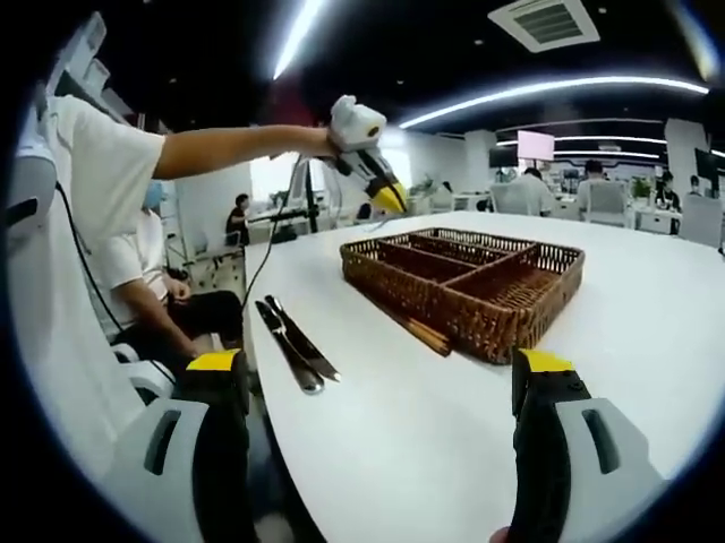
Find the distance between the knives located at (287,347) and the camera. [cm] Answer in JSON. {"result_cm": 21.7}
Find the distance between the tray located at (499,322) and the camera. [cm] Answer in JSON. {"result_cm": 16.2}
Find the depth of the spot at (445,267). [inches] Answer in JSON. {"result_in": 12.4}
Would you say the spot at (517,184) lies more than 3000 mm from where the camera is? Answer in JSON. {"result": false}
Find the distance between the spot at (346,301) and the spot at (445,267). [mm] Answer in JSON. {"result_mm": 144}
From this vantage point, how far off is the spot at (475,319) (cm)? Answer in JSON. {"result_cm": 18.3}
